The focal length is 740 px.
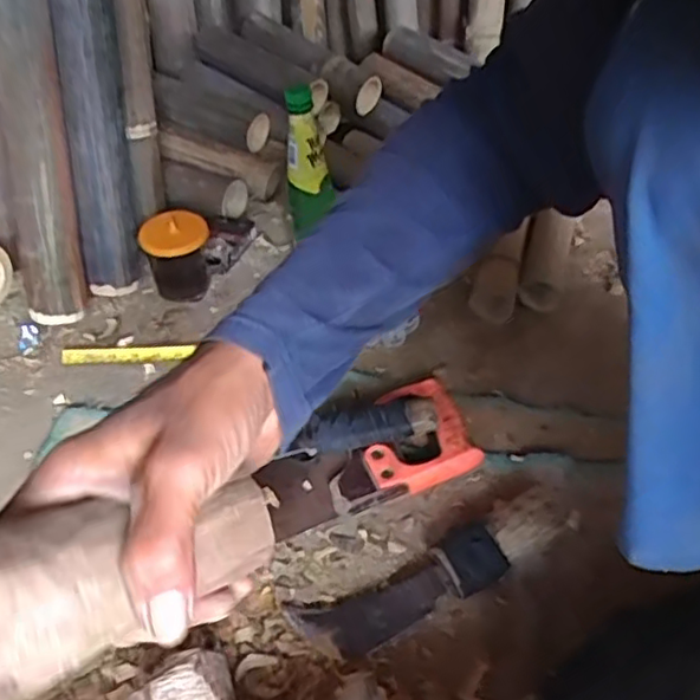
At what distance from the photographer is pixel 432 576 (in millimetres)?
604

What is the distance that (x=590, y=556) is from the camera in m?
0.64

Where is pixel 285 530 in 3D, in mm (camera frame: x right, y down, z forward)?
(-56, 158, 645)

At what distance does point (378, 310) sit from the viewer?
0.38 meters

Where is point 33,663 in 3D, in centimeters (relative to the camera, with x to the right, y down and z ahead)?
(-11.0, 10.9, 25.6)

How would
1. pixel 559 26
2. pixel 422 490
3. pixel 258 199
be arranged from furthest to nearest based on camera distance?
pixel 258 199
pixel 422 490
pixel 559 26

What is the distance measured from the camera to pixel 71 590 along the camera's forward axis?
0.875ft

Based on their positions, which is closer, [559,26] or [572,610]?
[559,26]

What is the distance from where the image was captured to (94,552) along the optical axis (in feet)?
0.91

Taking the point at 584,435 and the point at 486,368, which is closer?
the point at 584,435

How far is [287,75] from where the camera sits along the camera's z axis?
1.06m

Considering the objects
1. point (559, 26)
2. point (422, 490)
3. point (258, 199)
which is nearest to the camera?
point (559, 26)

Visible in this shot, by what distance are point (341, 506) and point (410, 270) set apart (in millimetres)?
333

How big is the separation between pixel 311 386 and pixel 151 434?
3.71 inches

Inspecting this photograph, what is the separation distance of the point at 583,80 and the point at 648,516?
0.758ft

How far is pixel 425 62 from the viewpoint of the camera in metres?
1.03

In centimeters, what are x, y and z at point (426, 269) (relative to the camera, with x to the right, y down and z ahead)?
(4.0, -4.2, 38.6)

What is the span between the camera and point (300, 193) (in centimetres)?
85.2

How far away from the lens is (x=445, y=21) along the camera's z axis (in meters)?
1.04

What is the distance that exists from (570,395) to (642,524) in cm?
43.7

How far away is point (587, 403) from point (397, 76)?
1.730 feet

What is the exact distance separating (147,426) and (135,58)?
70.5cm

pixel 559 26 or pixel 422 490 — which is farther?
pixel 422 490
